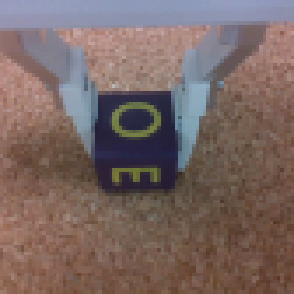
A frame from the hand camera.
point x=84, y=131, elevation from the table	2.7 cm.
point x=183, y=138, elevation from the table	2.1 cm.
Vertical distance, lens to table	16.2 cm.
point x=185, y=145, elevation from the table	1.7 cm.
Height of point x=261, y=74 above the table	0.0 cm.
